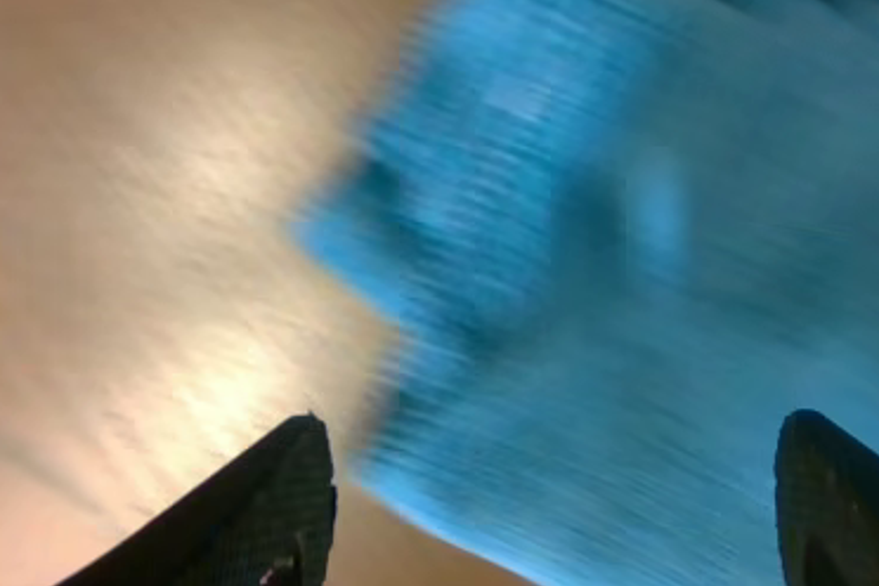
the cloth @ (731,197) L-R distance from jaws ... Right 3.8 cm
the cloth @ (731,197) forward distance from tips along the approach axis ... 6.9 cm
